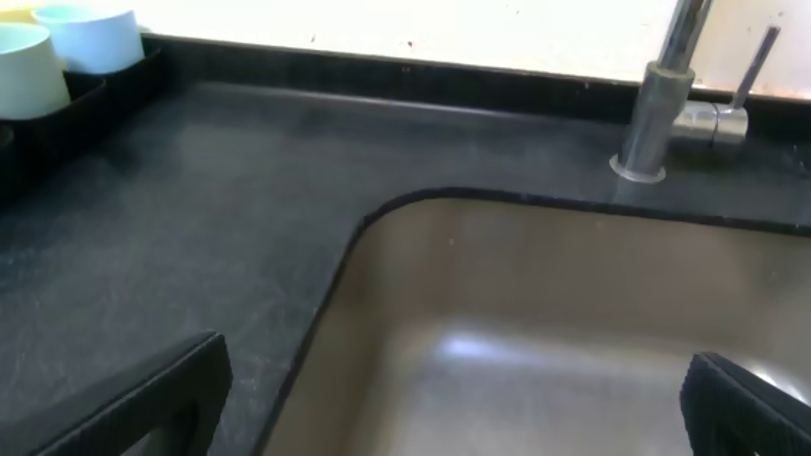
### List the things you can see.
Sink, faucet, dark countertop, pale cups, black holder, white wall, gripper fingers

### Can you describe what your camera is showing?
Two dark gripper fingers are over a dark countertop and an empty-looking metal sink with a faucet behind it, with pale cups in a black holder at the top left.

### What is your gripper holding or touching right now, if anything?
Nothing

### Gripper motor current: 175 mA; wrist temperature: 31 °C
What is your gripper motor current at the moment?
My gripper motor current is 175 mA.

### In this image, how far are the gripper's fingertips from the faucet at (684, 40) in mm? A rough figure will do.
About 334 mm.

